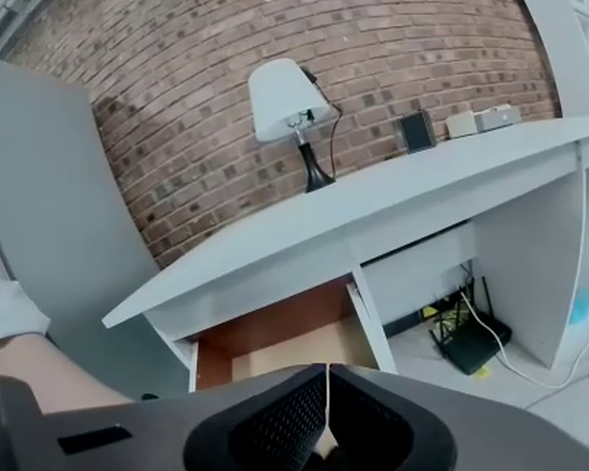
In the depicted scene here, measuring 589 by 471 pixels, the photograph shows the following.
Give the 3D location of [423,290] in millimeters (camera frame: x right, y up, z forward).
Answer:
(532, -229, 795)

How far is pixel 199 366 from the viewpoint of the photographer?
31.2 centimetres

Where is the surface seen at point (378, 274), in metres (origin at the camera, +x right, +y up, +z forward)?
(0.313, -0.148, 0.776)

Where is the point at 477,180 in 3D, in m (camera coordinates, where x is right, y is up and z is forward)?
(0.236, 0.079, 0.227)

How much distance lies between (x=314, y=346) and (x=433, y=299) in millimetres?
730

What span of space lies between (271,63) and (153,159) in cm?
54.0

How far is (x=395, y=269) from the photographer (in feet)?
2.519

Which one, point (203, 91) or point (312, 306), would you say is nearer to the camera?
point (312, 306)

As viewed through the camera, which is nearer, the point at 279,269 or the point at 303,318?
the point at 279,269

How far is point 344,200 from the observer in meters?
0.276

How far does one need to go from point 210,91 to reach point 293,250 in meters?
0.736

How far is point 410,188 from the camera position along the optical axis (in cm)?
19.6

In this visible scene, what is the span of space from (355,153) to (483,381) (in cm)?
90.3

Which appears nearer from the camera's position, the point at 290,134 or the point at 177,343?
the point at 177,343

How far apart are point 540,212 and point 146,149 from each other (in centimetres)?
123.3

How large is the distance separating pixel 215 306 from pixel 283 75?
0.542 meters

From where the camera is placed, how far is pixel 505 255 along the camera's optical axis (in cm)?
49.9

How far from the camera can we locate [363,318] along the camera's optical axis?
267mm

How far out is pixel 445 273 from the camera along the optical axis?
0.770 metres

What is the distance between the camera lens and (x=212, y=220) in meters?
0.804

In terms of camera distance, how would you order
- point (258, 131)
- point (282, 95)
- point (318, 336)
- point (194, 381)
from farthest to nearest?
point (258, 131) > point (282, 95) > point (318, 336) > point (194, 381)

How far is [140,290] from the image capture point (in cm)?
31.4

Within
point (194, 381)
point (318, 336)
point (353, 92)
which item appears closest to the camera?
point (194, 381)
